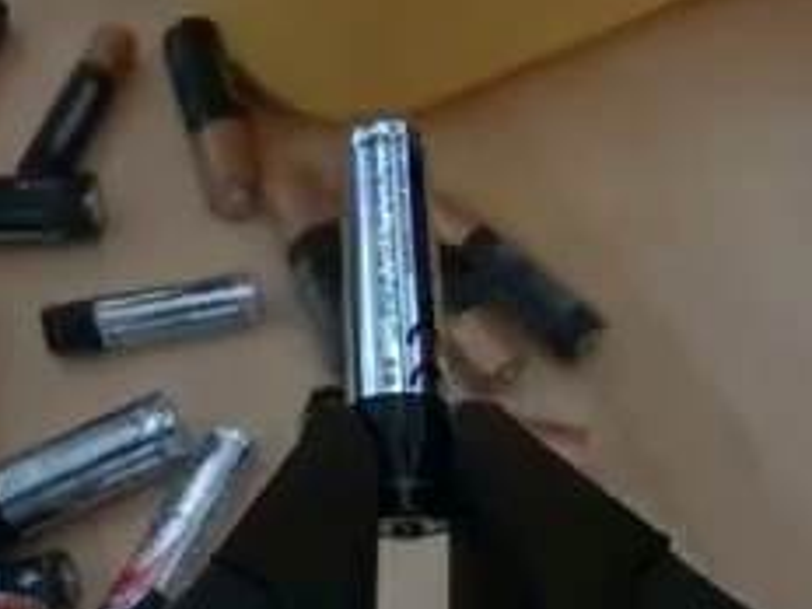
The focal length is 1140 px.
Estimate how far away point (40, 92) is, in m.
0.267
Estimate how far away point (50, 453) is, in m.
0.204
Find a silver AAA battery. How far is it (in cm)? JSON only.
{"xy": [113, 323], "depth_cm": 22.0}
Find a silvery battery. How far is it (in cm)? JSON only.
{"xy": [29, 589], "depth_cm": 19.4}
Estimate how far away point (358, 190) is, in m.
0.121
